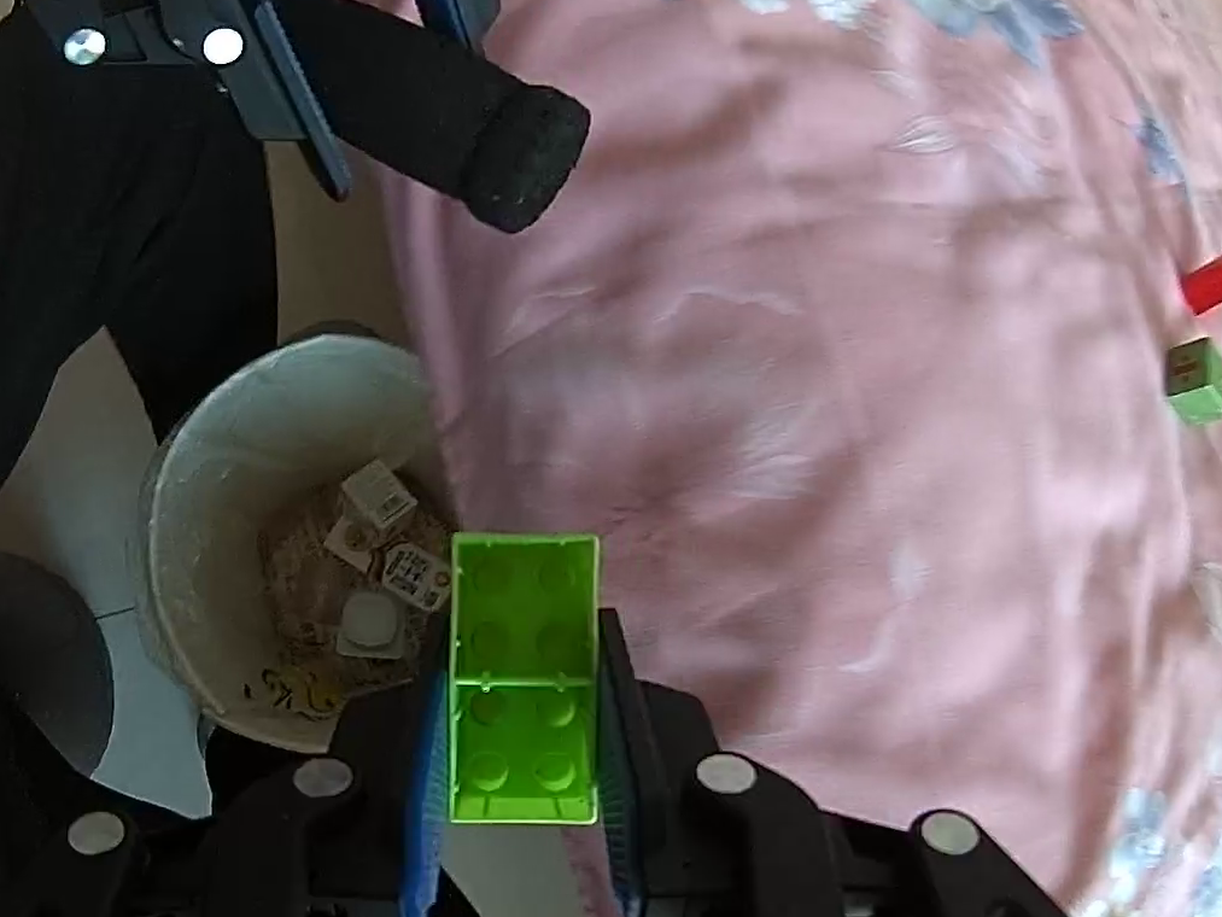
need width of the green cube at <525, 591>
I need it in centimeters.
Around 2.1 centimeters
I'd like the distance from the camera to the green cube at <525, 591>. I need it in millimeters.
Around 108 millimeters
